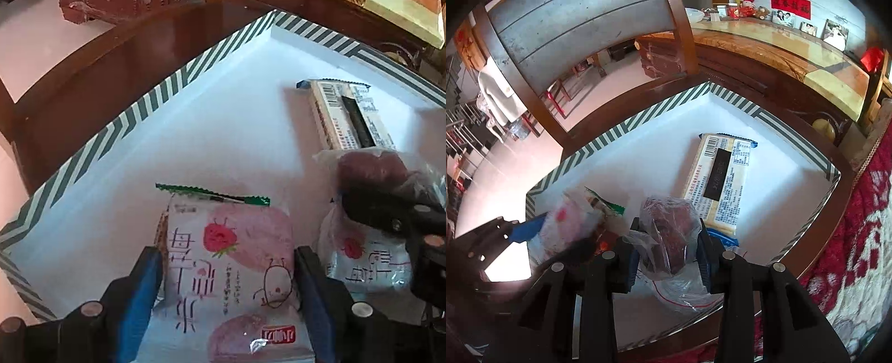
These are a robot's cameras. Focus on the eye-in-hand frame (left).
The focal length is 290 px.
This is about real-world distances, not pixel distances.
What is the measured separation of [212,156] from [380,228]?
120 mm

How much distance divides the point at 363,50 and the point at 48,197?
29.5 cm

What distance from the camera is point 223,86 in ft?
0.776

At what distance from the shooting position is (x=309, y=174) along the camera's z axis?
195mm

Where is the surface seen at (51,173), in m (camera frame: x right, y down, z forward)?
(-0.131, -0.006, 0.194)

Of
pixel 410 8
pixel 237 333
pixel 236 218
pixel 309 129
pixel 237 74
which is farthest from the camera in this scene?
pixel 410 8

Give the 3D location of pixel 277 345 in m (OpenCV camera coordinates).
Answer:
(0.019, 0.058, 0.089)

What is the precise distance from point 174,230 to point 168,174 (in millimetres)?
85

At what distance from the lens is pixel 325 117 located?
7.91 inches

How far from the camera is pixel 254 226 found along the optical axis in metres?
0.111

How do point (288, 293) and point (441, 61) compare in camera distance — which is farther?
point (441, 61)

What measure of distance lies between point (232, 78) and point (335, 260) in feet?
0.570

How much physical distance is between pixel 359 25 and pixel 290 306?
0.562 metres

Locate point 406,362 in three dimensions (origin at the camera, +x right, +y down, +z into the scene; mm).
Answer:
(53, 52, 58)

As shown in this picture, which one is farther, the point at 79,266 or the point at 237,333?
the point at 79,266

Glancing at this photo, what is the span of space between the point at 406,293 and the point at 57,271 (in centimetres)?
21.4

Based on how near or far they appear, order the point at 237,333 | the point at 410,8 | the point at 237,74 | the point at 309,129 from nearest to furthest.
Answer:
1. the point at 237,333
2. the point at 309,129
3. the point at 237,74
4. the point at 410,8

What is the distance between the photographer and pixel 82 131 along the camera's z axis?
0.216m

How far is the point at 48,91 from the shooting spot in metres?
0.239

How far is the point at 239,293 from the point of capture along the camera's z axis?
3.81 inches

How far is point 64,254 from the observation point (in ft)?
0.509

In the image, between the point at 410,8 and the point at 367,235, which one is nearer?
the point at 367,235

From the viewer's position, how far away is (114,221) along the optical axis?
0.169 m
